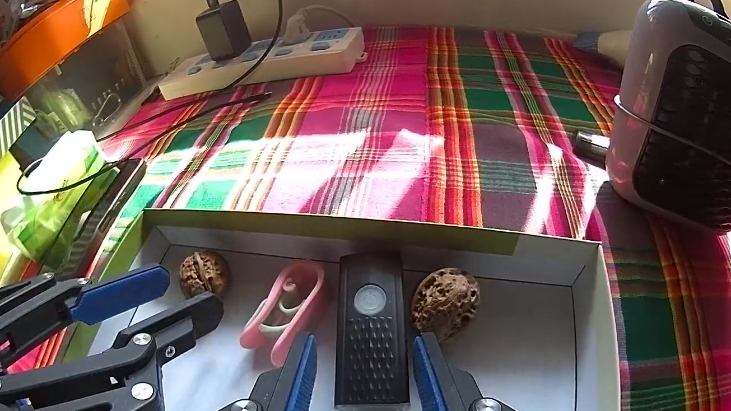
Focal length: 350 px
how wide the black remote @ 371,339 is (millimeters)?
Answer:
About 26 millimeters, judging by the image.
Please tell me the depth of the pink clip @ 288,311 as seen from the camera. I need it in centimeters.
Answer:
The depth is 14.6 centimeters.
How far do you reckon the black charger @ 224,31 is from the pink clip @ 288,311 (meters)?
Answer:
Somewhere around 0.332 meters.
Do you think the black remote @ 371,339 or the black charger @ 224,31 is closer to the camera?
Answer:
the black remote
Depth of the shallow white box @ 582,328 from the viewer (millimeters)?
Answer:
125 millimeters.
